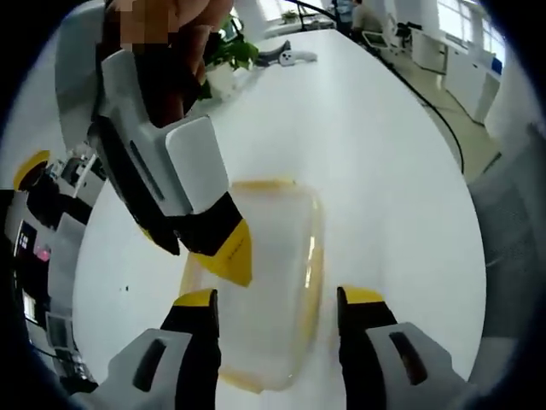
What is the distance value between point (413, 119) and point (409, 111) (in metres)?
0.028

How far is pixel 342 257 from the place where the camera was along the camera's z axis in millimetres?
182

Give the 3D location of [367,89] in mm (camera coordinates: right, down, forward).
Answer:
(209, -271, 319)

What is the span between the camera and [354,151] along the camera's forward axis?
0.243m

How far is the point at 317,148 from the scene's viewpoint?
26.5 centimetres

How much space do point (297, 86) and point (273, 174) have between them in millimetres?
294

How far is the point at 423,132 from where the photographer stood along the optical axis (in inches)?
8.80

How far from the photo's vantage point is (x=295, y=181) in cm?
24.6

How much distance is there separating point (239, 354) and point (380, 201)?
0.250m

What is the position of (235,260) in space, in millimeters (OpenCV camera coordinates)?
(-20, 25, 81)

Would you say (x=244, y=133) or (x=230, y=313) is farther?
(x=244, y=133)

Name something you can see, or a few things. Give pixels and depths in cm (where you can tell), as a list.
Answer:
- clear plastic food container [273, 282]
- potted plant [229, 53]: 37.0 cm
- black cable [450, 132]
- white table [375, 154]: 23.1 cm

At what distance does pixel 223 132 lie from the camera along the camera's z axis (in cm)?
36.4

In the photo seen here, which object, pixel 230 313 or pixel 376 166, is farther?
pixel 376 166

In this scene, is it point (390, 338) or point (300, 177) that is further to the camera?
point (300, 177)

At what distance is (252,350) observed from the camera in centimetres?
15.4

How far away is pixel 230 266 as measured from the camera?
0.259ft

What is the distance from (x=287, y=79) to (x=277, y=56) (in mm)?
213
